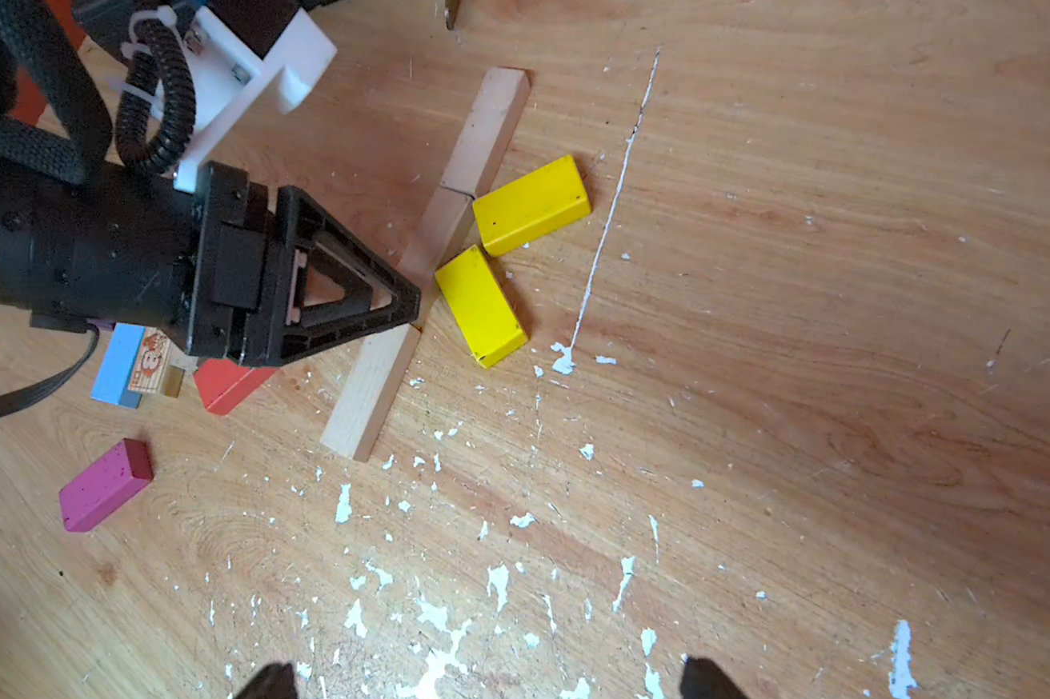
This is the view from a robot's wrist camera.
If the yellow block at pixel x=540, y=201 is to end up where the red block at pixel x=226, y=381 is now, must it go left or right in the camera view?
(a) left
(b) right
(a)
Were this image turned on its side clockwise, would the yellow block at pixel x=540, y=201 be shown below or above the magenta block at pixel x=118, y=474?
(a) below
(b) above
(a)
If this photo were flipped horizontally, which side would the red block at pixel x=226, y=381 be on, left or right?
(a) left
(b) right
(b)
